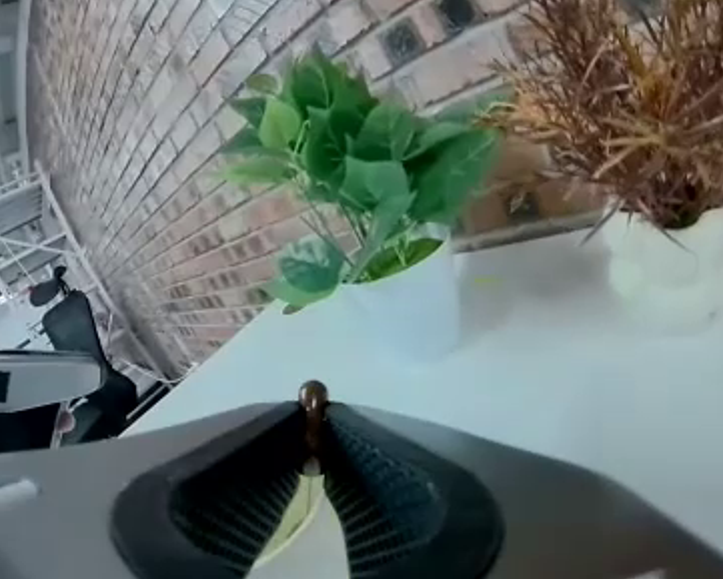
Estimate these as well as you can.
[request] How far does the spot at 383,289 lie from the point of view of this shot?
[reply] 0.223 m
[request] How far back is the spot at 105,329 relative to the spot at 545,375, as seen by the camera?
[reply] 1.539 m
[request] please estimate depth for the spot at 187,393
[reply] 0.393 m
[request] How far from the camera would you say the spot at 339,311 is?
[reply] 0.437 m
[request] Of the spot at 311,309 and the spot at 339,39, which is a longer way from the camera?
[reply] the spot at 311,309
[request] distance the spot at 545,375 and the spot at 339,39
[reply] 0.434 m
